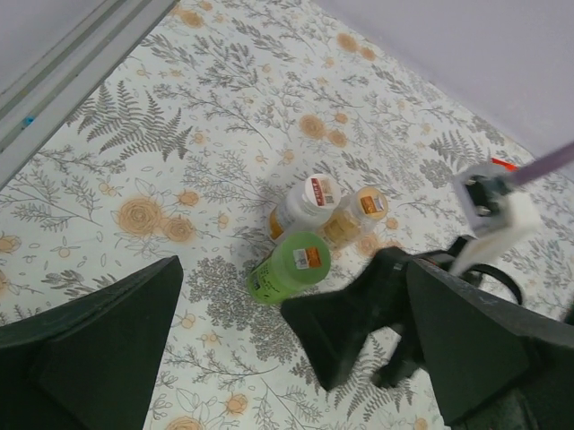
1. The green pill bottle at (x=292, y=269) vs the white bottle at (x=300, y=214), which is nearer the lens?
green pill bottle
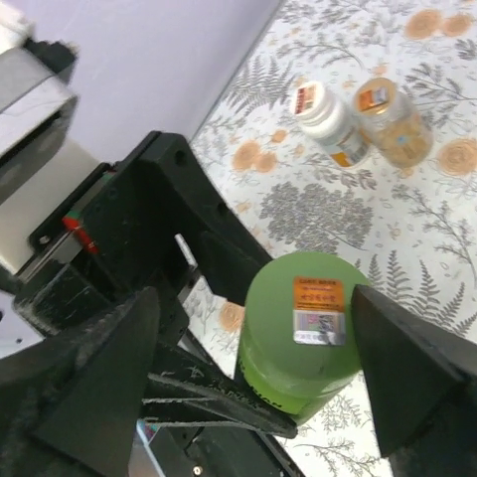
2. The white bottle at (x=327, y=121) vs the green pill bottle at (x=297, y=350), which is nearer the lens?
green pill bottle
